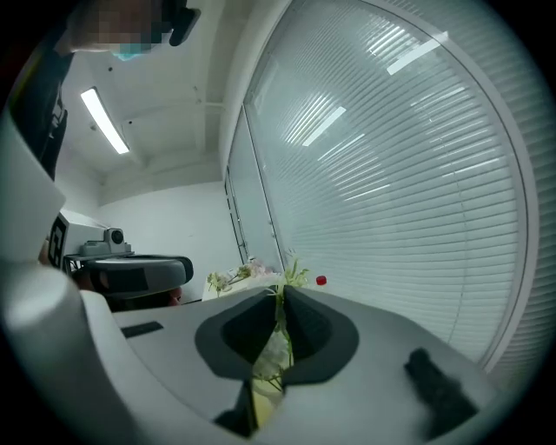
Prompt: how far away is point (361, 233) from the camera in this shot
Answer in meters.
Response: 0.403

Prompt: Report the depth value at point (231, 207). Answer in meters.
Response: 2.483

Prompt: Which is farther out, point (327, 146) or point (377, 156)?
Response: point (327, 146)

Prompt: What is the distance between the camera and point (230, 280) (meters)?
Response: 1.051

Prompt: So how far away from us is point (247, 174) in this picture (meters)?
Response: 1.262

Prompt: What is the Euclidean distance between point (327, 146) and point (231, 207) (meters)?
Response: 2.332

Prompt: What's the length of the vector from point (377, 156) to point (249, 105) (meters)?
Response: 1.187

